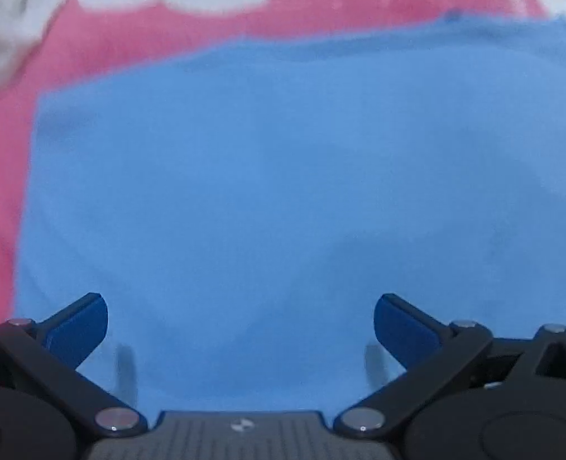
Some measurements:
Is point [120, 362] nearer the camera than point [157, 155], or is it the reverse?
Point [120, 362].
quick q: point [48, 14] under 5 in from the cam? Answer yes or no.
No.
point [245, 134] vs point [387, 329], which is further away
Point [245, 134].
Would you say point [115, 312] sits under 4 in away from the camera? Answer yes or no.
No.
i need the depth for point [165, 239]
7.8 in.
